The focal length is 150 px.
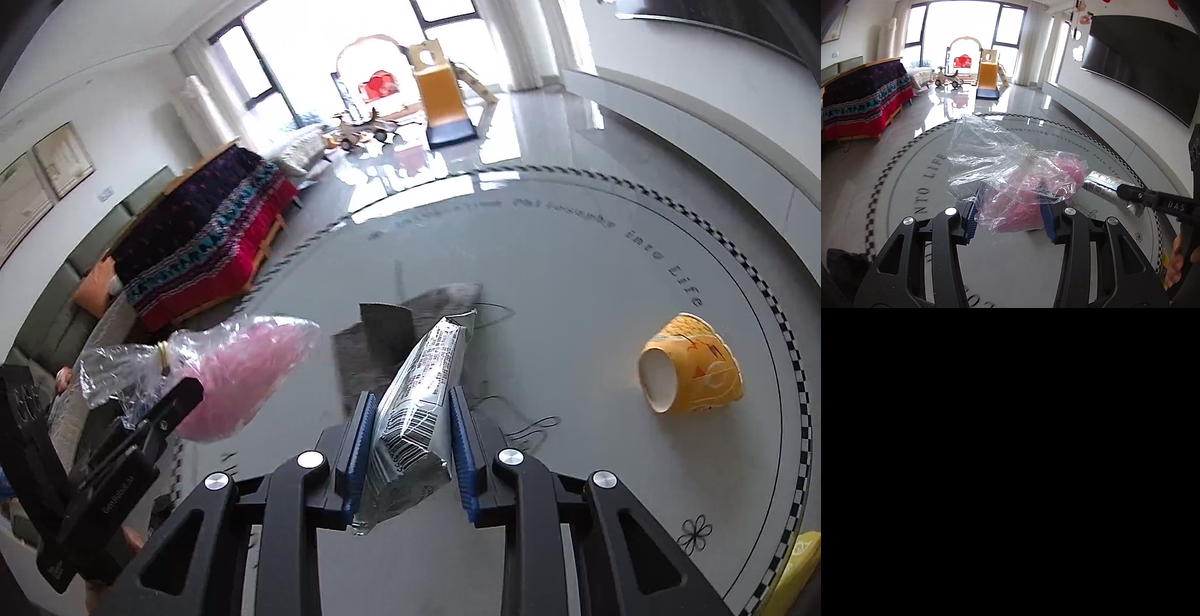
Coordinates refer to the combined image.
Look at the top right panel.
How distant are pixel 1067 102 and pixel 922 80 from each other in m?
2.08

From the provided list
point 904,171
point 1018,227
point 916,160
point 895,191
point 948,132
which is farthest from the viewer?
point 948,132

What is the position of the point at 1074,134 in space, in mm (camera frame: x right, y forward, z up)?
(268, 574, 71)

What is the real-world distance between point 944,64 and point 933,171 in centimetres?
314.0

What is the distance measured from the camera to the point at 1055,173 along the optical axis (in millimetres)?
108

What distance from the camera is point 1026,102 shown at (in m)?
2.34

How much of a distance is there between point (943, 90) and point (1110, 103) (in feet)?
8.60

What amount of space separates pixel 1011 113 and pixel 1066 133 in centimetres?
24.4

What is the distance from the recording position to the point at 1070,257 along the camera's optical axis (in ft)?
0.15

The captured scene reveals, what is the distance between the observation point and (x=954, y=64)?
2.51 meters

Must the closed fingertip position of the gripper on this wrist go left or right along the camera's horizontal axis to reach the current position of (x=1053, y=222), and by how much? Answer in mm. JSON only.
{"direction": "right", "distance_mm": 24}

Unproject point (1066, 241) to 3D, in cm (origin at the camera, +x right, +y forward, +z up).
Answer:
(2.9, 6.2, -4.7)

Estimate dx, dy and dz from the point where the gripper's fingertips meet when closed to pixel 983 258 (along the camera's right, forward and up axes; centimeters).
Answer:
(-4.0, 3.9, -12.2)

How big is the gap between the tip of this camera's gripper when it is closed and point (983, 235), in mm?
128

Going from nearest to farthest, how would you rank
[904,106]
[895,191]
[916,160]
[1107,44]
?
[895,191]
[916,160]
[1107,44]
[904,106]

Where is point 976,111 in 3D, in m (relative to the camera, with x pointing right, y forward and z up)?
(-0.416, 1.672, 0.483)

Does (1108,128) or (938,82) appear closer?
(1108,128)

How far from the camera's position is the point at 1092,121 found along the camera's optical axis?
4.555 feet

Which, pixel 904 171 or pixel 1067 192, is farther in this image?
pixel 904 171

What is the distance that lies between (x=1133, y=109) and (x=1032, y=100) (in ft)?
5.72

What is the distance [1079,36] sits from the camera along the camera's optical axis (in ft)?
5.23

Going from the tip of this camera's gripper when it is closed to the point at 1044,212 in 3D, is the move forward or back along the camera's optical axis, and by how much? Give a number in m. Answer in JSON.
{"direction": "back", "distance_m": 0.044}

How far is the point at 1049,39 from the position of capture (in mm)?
2614

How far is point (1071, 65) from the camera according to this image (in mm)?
1978

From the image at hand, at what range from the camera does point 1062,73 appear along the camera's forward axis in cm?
226.2

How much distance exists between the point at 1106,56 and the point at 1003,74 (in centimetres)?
217.8

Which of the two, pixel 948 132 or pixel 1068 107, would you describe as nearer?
pixel 948 132
